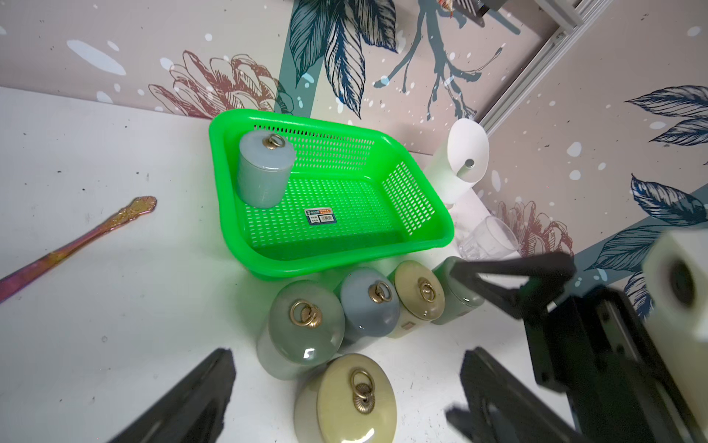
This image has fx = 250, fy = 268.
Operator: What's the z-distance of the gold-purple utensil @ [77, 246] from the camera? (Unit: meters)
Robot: Maybe 0.28 m.
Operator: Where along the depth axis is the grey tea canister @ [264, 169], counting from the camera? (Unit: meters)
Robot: About 0.34 m from the camera.
